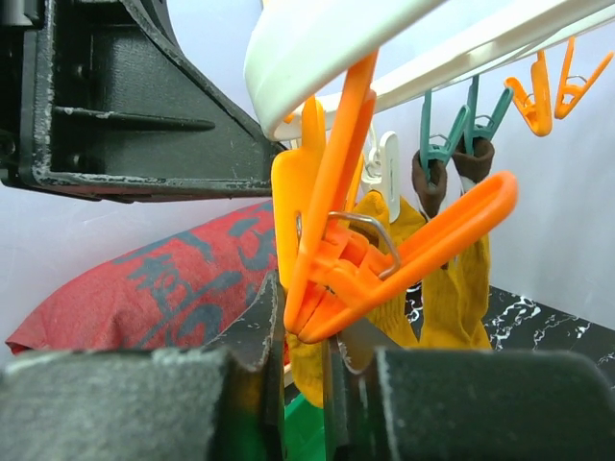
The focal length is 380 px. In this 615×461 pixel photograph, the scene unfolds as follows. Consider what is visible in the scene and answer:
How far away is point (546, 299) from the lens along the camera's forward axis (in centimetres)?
58.7

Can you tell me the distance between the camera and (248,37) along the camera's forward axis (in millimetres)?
795

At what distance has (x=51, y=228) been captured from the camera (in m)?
0.665

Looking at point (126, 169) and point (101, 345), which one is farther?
point (101, 345)

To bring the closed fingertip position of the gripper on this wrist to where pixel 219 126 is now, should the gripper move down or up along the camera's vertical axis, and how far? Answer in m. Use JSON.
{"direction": "up", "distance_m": 0.055}

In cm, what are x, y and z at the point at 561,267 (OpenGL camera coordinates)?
(36.9, -4.8, -54.8)

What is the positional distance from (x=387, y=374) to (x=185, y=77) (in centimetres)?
12.2

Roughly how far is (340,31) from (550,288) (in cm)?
63.5

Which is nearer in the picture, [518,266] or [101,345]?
[101,345]

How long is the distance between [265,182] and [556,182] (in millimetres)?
521

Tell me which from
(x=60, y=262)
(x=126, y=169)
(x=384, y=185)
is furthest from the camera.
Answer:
(x=60, y=262)

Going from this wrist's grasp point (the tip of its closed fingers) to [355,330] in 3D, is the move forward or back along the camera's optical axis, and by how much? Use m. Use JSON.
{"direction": "back", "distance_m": 0.060}

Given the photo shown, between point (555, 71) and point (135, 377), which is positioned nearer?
point (135, 377)

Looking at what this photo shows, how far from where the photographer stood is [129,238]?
74.9 cm

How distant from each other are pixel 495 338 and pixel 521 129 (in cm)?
30.1

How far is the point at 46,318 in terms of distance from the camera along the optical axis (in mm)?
623

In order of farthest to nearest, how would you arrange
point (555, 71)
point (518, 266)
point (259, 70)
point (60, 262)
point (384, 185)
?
point (60, 262) > point (518, 266) > point (555, 71) > point (384, 185) > point (259, 70)

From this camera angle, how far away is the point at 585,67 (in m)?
0.432

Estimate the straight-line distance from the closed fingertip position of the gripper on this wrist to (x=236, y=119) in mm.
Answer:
67

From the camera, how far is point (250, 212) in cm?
71.4

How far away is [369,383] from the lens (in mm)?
43

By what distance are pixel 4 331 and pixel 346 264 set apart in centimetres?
81.3

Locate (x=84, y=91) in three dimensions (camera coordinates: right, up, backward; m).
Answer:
(-0.075, 0.047, -0.124)

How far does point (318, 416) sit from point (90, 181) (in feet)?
1.364

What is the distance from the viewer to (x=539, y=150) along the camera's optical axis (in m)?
0.509

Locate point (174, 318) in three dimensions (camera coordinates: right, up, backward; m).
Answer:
(-0.191, -0.117, -0.524)

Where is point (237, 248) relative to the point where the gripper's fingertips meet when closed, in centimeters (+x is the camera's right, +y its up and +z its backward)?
(-11.7, -0.3, -45.8)
